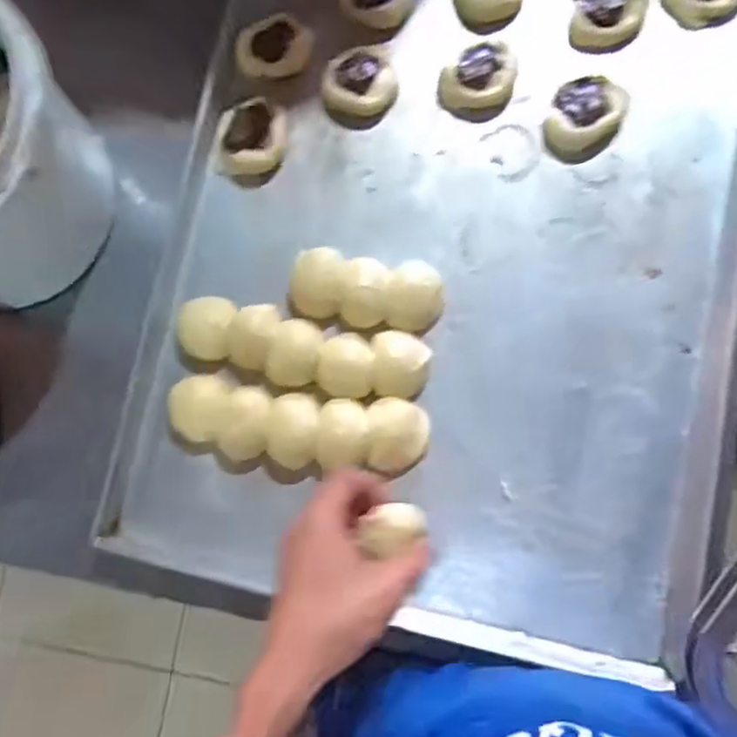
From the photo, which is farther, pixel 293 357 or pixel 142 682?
pixel 142 682

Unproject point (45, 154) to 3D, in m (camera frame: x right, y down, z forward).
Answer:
(-0.224, -0.148, 0.454)

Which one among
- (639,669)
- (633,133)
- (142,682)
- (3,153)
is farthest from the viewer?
(142,682)

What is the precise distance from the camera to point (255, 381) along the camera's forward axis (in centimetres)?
53.8

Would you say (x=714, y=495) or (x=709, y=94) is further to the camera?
(x=709, y=94)

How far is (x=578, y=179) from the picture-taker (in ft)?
1.799

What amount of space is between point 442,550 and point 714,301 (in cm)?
29.0

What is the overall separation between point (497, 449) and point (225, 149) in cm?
34.0

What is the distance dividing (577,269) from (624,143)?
11.6 centimetres

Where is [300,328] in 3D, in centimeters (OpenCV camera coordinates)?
(-5.5, -3.2, 53.1)

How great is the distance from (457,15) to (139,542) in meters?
0.520

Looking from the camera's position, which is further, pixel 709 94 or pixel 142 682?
pixel 142 682

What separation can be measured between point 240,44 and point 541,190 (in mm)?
287

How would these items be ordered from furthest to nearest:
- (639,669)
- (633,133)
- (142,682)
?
(142,682) → (633,133) → (639,669)

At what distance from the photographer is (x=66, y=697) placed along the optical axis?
151.0 cm

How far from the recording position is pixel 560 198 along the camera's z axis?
54.6 centimetres

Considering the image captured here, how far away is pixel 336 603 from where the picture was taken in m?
0.363

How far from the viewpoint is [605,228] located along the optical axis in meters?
0.536

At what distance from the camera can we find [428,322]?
53.0 centimetres

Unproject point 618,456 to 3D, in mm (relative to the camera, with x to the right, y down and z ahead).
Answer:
(194, 68, 507)

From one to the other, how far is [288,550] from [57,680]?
1431mm

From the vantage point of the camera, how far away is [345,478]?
415 mm

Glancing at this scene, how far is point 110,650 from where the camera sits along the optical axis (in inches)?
59.55
